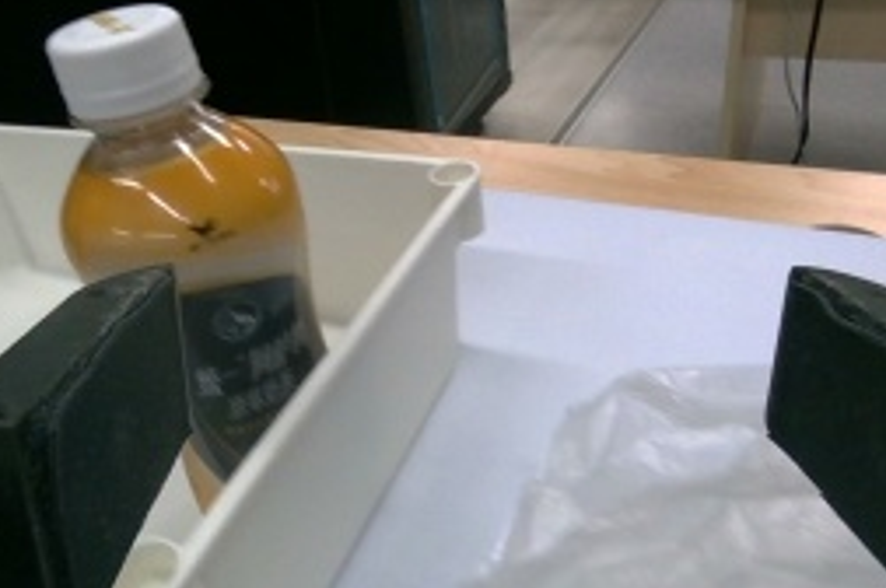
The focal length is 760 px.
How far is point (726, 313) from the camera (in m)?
0.31
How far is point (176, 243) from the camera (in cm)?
17.4
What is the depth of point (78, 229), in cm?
17.7
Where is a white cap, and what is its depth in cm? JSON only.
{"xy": [124, 64], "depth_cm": 16.1}
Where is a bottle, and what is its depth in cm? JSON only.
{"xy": [183, 201], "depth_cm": 17.4}
